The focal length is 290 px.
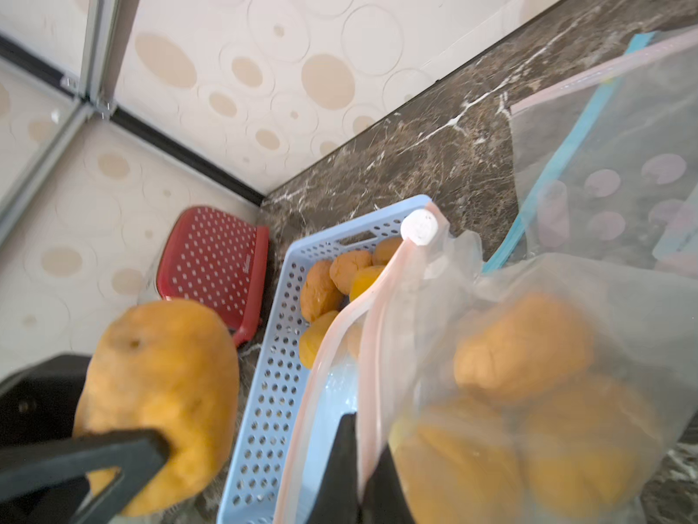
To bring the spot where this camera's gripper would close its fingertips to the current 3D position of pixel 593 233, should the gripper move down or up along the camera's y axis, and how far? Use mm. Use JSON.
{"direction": "up", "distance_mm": 72}

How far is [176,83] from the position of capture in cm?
61.9

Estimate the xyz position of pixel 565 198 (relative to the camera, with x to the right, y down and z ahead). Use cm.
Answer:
(20.4, -5.6, 26.7)

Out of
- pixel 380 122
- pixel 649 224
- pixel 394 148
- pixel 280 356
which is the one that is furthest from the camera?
pixel 380 122

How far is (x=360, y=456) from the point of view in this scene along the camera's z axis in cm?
7.2

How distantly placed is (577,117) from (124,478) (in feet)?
1.388

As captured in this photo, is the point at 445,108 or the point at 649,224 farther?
the point at 445,108

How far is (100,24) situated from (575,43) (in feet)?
2.344

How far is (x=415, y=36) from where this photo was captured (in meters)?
0.462

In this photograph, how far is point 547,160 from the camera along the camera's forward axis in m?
0.294

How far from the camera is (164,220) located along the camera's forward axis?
744 mm

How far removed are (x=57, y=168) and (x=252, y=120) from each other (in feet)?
1.315

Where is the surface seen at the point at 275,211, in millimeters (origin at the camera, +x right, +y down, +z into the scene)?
(-186, -121, 764)

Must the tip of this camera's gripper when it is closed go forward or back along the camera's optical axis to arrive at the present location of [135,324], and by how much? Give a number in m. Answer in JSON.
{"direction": "forward", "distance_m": 0.040}

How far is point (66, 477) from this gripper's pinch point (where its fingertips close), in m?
0.113

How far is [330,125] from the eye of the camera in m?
0.645

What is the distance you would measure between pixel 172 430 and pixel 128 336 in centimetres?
4.2

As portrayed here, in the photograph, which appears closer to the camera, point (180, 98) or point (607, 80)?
point (607, 80)

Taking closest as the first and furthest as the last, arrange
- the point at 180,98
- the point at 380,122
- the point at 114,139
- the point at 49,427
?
the point at 49,427, the point at 380,122, the point at 180,98, the point at 114,139

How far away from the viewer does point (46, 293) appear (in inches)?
22.90

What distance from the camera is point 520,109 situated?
1.112ft

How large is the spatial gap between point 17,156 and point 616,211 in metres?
0.941

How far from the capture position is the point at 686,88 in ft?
0.756

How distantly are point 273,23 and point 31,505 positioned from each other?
0.584 m

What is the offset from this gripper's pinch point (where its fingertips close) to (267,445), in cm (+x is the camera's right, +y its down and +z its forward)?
(-10.9, 17.1, 29.0)

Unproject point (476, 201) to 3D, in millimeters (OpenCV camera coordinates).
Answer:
(151, -66, 340)

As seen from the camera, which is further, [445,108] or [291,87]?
[291,87]
